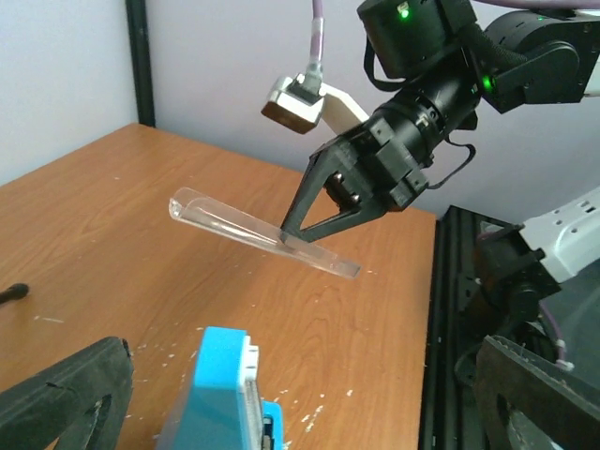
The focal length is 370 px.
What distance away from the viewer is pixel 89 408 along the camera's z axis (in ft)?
0.260

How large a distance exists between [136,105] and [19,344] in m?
0.615

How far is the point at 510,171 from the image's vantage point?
0.679 m

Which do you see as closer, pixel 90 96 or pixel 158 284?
pixel 158 284

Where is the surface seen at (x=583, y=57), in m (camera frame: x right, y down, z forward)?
(0.204, -0.120, 0.258)

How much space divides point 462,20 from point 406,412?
37.8 cm

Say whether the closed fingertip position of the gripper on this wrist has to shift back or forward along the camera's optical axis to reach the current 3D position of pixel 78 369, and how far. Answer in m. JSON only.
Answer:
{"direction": "back", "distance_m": 0.021}

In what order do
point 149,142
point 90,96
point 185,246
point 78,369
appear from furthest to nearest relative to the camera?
1. point 149,142
2. point 90,96
3. point 185,246
4. point 78,369

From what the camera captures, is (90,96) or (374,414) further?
(90,96)

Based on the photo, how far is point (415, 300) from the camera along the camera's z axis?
1.743 feet

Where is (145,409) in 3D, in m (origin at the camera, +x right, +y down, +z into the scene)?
(-0.150, 0.182, 0.360)

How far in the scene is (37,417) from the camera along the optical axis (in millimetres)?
64

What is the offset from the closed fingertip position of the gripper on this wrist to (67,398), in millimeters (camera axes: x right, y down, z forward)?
(-46, -1, -24)

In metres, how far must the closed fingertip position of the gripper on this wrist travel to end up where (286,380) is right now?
0.341

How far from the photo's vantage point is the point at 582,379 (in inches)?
18.30

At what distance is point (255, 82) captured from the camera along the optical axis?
2.465 ft

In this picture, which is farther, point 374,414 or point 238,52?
point 238,52

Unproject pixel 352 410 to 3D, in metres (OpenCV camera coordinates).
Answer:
(0.059, 0.197, 0.391)

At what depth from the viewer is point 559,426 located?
2.52 inches

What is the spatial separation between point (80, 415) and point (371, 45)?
30.9 cm

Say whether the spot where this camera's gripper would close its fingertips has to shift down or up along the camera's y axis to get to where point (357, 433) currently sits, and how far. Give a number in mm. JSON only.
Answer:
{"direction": "down", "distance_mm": 178}

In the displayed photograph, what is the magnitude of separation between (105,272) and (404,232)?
1.592 ft

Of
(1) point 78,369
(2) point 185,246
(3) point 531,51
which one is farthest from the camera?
(2) point 185,246

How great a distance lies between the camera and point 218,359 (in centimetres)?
20.1

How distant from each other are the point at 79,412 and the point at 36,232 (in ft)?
1.839

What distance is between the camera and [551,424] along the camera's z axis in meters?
0.066

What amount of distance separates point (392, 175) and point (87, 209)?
1.695ft
